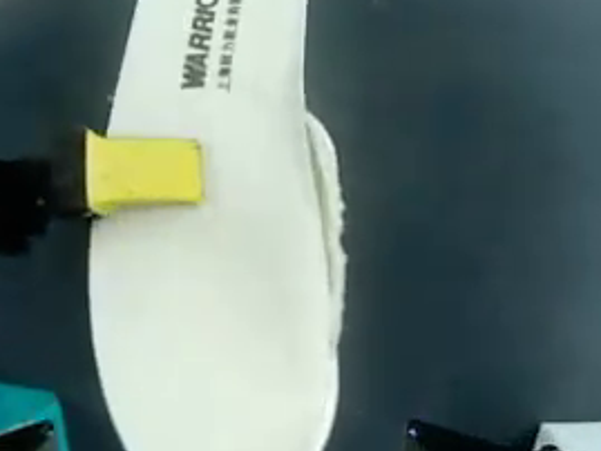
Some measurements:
(1) I'm trying to figure out if the spot at pixel (88, 195) or the insole at (226, 213) is closer to the camera. Which? Use a full sentence.
Solution: Of the spot at pixel (88, 195) and the insole at (226, 213), the one in front from the camera's view is the spot at pixel (88, 195).
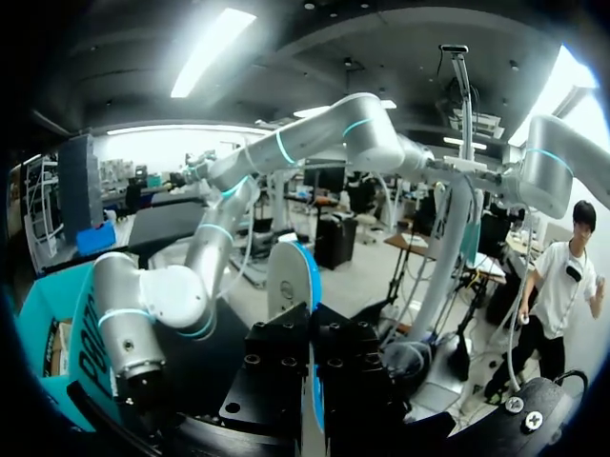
(2) I'm trying to figure out if the spot at pixel (222, 389) or the spot at pixel (386, 70) is closer to the camera. Which? Use a full sentence.
Solution: Of the spot at pixel (222, 389) and the spot at pixel (386, 70), the one in front from the camera's view is the spot at pixel (222, 389).
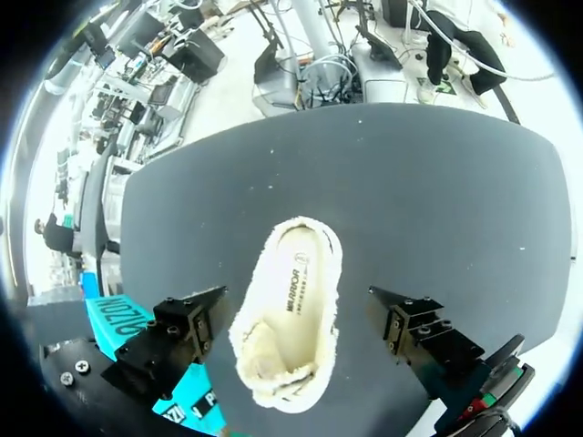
(3) I'm trying to figure out if the spot at pixel (310, 223) or the spot at pixel (202, 313) is closer to the camera. Which? Use a full sentence.
Solution: Of the spot at pixel (310, 223) and the spot at pixel (202, 313), the one in front from the camera's view is the spot at pixel (202, 313).
